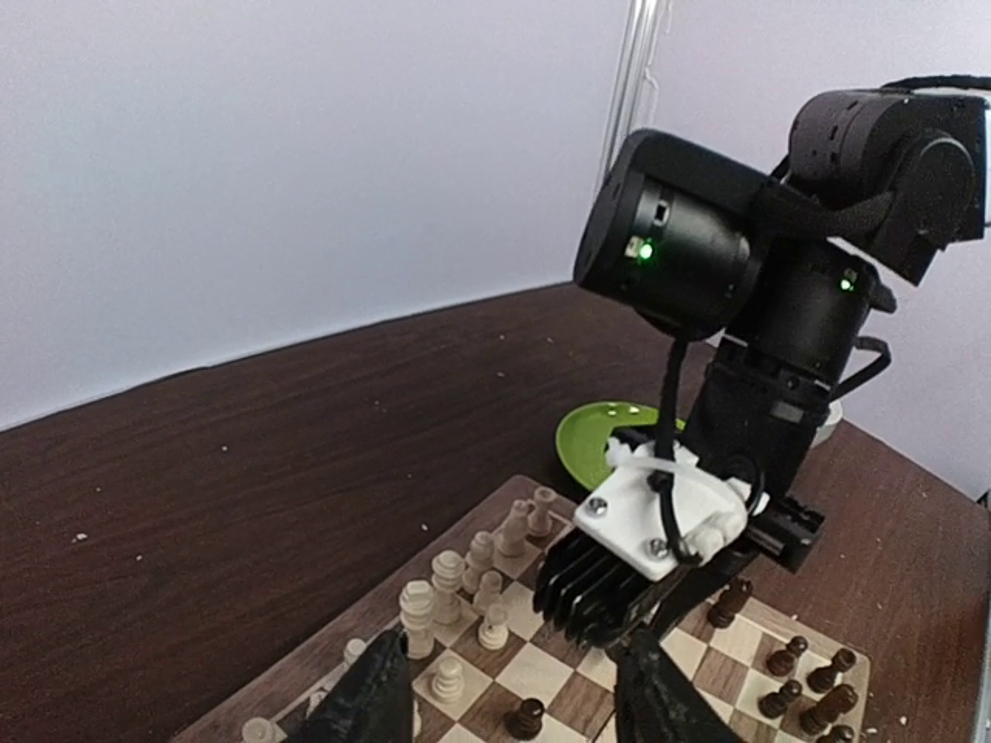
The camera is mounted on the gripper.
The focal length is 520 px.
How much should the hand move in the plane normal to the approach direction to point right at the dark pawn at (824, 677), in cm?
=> Right: 18 cm, down: 16 cm
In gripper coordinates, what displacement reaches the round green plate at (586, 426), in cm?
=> Right: 6 cm, down: 13 cm, forward: 34 cm
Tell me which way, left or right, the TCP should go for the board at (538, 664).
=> Right
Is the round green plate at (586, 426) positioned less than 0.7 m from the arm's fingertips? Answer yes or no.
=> Yes
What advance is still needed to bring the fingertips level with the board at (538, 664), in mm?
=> 100 mm
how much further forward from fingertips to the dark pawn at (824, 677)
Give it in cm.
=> 8 cm
